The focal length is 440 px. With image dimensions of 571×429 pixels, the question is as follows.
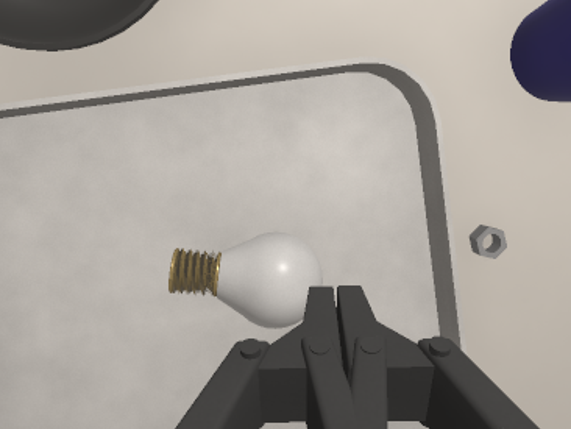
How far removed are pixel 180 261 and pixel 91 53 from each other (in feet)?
0.442

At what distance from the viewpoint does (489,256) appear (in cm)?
28.9

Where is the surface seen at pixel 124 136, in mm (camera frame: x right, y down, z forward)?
(-97, -47, 265)

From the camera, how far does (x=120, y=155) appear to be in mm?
266

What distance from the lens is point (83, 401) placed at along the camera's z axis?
0.288 metres

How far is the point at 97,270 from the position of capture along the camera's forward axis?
10.86 inches

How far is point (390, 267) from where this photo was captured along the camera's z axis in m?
0.292

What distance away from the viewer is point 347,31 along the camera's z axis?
26.9 cm

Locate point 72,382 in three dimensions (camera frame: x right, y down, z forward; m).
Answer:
(-0.132, 0.104, 0.285)

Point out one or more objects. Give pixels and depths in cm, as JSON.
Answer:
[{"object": "bulb", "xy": [253, 278], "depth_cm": 23.4}, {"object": "nut", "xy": [495, 245], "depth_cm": 29.4}, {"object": "tray", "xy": [102, 223], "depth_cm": 27.2}]

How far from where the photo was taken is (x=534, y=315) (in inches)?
12.19

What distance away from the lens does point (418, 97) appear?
0.842ft
